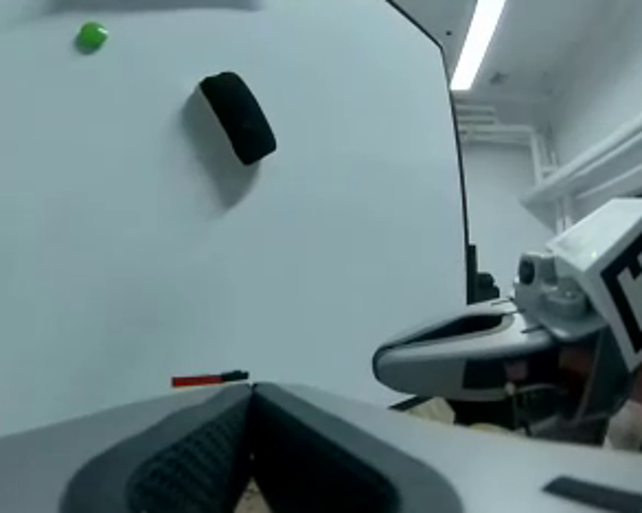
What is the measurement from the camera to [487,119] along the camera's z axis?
11.695 ft

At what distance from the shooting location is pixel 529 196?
11.545 feet

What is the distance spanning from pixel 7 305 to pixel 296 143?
0.37m

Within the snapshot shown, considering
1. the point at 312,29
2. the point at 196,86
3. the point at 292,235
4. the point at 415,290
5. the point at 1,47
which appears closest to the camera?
the point at 1,47

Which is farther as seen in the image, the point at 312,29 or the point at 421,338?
the point at 312,29

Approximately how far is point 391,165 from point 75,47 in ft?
1.63

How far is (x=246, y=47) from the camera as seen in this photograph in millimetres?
374

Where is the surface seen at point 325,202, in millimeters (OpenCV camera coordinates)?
(7, -73, 449)

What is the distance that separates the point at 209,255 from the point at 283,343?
5.53 inches

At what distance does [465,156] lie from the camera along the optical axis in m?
3.77

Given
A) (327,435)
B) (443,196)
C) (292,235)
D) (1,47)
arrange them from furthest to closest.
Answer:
(443,196)
(292,235)
(1,47)
(327,435)

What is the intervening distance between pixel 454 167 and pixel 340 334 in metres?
0.52

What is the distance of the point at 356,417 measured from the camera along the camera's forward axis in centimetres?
9.2

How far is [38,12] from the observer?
19.9 centimetres

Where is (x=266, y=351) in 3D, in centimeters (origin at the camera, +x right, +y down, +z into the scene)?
(-6.0, 11.0, 37.1)

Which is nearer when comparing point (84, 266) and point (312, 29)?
point (84, 266)

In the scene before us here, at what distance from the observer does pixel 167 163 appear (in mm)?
299

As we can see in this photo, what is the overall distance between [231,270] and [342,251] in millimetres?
177

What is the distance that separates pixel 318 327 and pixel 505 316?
24.1 cm

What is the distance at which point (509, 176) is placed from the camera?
145.21 inches

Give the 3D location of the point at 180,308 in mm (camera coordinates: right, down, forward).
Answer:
(-136, 53, 304)

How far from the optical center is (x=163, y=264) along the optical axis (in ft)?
0.96
